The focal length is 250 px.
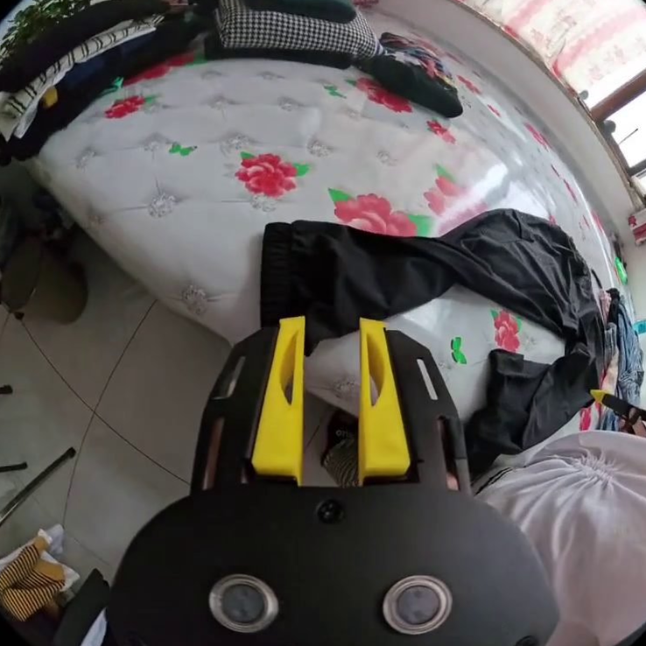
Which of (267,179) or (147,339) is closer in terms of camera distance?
(267,179)

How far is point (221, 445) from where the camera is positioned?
65 mm

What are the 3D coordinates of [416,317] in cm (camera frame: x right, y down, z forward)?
(10.2, -0.6, 25.8)

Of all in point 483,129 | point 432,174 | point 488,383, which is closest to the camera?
point 488,383

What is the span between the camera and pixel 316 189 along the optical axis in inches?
10.32

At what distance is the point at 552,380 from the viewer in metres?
0.313

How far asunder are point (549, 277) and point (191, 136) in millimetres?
659

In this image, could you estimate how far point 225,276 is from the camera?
215 millimetres

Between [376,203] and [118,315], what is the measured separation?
1038 mm

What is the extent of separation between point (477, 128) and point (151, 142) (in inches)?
29.17

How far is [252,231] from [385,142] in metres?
0.272

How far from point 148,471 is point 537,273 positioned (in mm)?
1330

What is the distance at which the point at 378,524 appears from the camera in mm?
43

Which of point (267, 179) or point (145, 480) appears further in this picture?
point (145, 480)

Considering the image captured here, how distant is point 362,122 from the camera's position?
317 millimetres

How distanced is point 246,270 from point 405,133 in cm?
37.5

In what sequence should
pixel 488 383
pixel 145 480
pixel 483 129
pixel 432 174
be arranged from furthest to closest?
pixel 145 480 → pixel 483 129 → pixel 432 174 → pixel 488 383

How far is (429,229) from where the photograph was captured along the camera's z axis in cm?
29.5

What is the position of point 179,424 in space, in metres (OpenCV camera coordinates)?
(-0.544, 0.384, 0.798)

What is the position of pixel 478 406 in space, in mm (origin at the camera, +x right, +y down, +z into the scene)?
(191, 105, 257)

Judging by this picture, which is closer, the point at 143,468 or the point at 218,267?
the point at 218,267

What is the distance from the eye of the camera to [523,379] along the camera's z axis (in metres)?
0.271

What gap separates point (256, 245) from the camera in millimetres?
226
